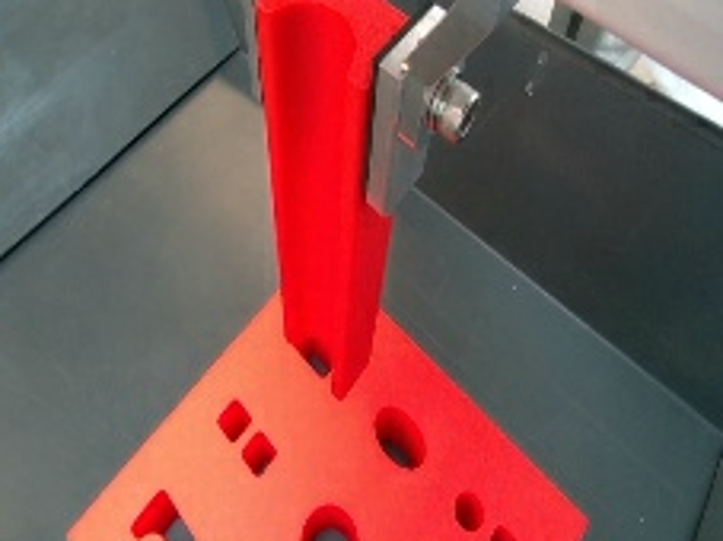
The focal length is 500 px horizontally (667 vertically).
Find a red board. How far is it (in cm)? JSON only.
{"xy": [453, 529], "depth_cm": 29.5}
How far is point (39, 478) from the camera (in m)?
0.368
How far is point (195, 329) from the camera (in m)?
0.419
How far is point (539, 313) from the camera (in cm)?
41.2
